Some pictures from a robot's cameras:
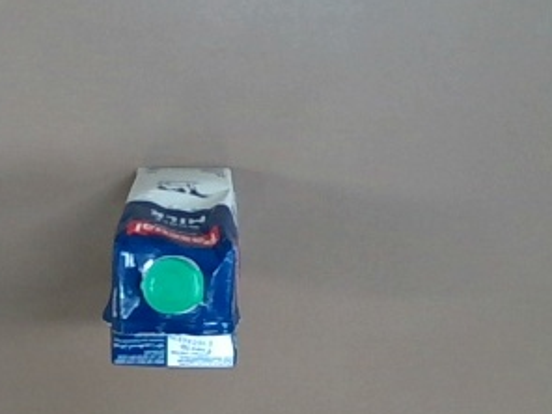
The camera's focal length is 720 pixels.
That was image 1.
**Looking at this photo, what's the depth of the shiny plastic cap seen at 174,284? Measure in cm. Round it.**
Roughly 39 centimetres from the viewpoint.

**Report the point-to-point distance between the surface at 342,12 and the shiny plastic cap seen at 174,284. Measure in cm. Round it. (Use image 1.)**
28 centimetres

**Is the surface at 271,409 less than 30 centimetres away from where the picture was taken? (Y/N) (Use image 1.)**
N.

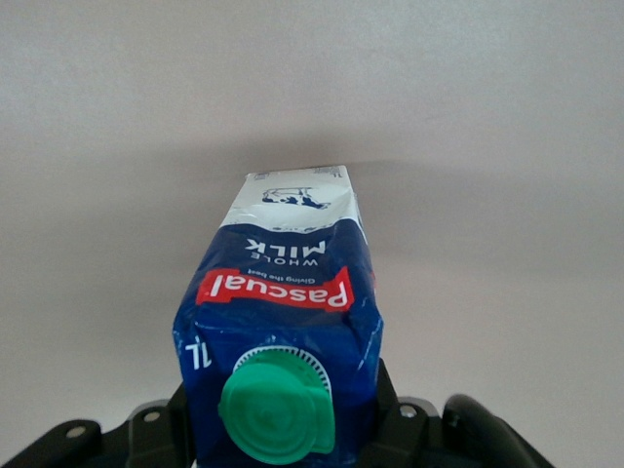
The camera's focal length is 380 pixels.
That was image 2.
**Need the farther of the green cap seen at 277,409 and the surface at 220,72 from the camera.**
The surface at 220,72 sits farther back.

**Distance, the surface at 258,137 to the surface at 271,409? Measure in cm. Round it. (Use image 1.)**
Approximately 24 centimetres.

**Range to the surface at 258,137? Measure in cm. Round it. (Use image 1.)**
That's 58 centimetres.

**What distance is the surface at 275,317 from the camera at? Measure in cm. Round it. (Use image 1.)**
It's 62 centimetres away.

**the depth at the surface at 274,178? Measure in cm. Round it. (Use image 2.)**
Roughly 26 centimetres.

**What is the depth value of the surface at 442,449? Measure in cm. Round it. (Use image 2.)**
Estimated at 10 centimetres.

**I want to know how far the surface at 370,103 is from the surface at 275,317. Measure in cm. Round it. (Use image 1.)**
About 19 centimetres apart.

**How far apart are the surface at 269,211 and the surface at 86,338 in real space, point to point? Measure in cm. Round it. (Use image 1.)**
About 19 centimetres, straight-line.

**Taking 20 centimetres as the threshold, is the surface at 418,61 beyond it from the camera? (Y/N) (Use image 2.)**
Y.

